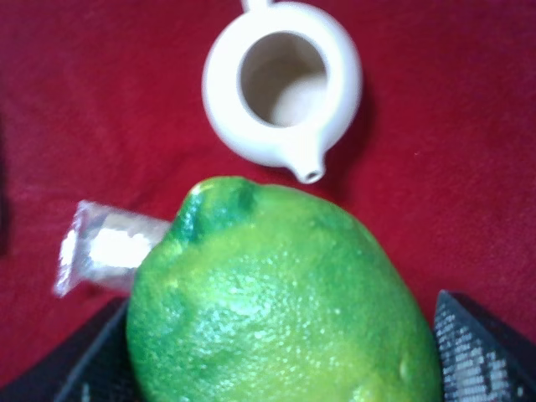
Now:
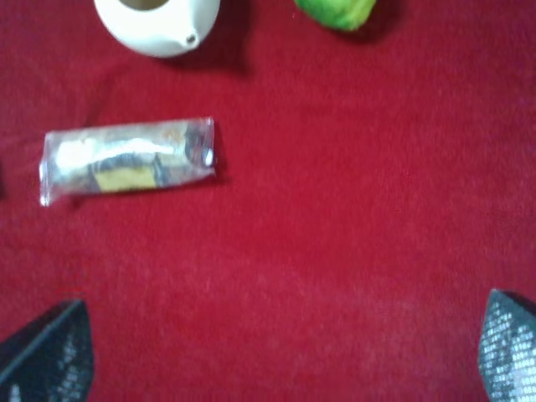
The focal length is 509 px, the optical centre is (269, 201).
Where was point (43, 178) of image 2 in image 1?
[66, 262]
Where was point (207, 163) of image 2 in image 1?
hidden
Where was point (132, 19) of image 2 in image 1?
[249, 129]
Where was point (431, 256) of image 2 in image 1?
out of view
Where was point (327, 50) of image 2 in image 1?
[441, 206]
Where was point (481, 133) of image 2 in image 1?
out of view
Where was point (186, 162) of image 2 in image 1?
hidden
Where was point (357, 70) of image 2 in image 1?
[467, 239]
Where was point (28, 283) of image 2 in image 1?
[8, 365]
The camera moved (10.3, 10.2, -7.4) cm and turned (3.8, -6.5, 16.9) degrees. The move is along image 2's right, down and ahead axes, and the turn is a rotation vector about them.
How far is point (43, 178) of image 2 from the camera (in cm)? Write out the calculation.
Same point in image 1: (66, 262)
Lens distortion: small
Corrected for the turn = (66, 262) rotated by (-3.8, 6.5, -16.9) degrees = (158, 340)
Parallax in y = 340 - 178 = 162 px
Pixels from centre = 340 - 201 = 139 px
Depth = (focal length × move down - pixels from centre × move ahead) / parallax = (509 × 10.2 - 139 × (-7.4)) / 162 = (5191.8 - (-1028.6)) / 162 = 6220.4 / 162 = 38.4 cm
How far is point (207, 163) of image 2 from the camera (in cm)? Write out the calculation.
Same point in image 1: hidden, so can't triangulate
Depth ≈ 38.1 cm
